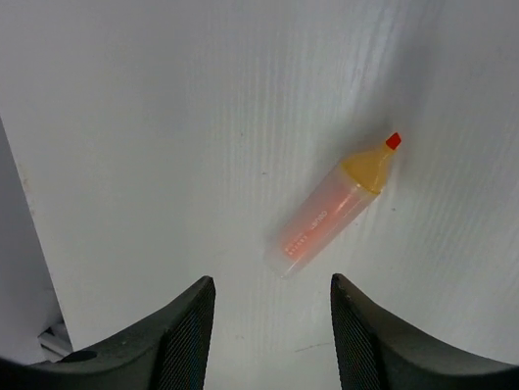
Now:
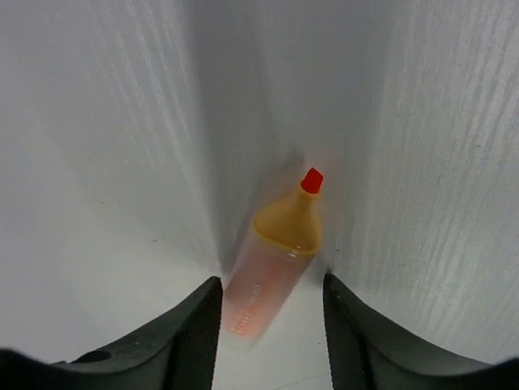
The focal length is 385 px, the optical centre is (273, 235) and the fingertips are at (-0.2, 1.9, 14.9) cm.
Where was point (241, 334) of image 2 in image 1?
[290, 257]
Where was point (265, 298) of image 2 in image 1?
[326, 225]
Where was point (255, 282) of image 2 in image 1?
[323, 208]
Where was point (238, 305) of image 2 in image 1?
[301, 227]
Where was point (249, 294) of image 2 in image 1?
[314, 218]
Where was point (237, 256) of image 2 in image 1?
[319, 183]
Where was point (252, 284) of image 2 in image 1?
[320, 209]
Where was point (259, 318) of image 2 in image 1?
[312, 244]
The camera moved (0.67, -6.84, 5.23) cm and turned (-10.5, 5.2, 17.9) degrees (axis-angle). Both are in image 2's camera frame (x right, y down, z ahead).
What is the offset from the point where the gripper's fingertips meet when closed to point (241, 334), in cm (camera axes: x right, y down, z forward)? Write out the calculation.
Match in image 1: (290, 257)
Lens distortion: small
Corrected for the turn = (290, 257) rotated by (10.5, -5.2, -17.9) degrees = (250, 186)
Parallax in y = 186 - 334 = -148 px
Pixels from centre = 186 - 235 = -49 px
Depth = (focal length · move down - pixels from centre · move ahead) / parallax = (385 · (-6.84) - (-49) · 5.23) / (-148) = (-2633.4 - (-256.27)) / (-148) = -2377.13 / (-148) = 16.1 cm
Right of the camera = (x - centre x) · depth / focal length = (241 - 273) · 16.1 / 385 = -1.3 cm
Down from the camera = (y - centre y) · depth / focal length = (334 - 235) · 16.1 / 385 = 4.1 cm
From the fingertips = (right, down, depth) - fingertips = (-1.3, 4.1, 16.1) - (-0.2, 1.9, 14.9) = (-1.1, 2.2, 1.2) cm
Would closing now pinch that exact spot? no
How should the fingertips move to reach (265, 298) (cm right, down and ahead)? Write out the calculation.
Match in image 1: (326, 225)
Lens distortion: small
Corrected for the turn = (326, 225) rotated by (10.5, -5.2, -17.9) degrees = (275, 144)
Parallax in y = 144 - 298 = -154 px
Pixels from centre = 144 - 235 = -91 px
Depth = (focal length · move down - pixels from centre · move ahead) / parallax = (385 · (-6.84) - (-91) · 5.23) / (-154) = (-2633.4 - (-475.93)) / (-154) = -2157.47 / (-154) = 14.0 cm
Right of the camera = (x - centre x) · depth / focal length = (265 - 273) · 14.0 / 385 = -0.3 cm
Down from the camera = (y - centre y) · depth / focal length = (298 - 235) · 14.0 / 385 = 2.3 cm
From the fingertips = (right, down, depth) - fingertips = (-0.3, 2.3, 14.0) - (-0.2, 1.9, 14.9) = (-0.1, 0.4, -0.9) cm
Would closing now pinch that exact spot? yes
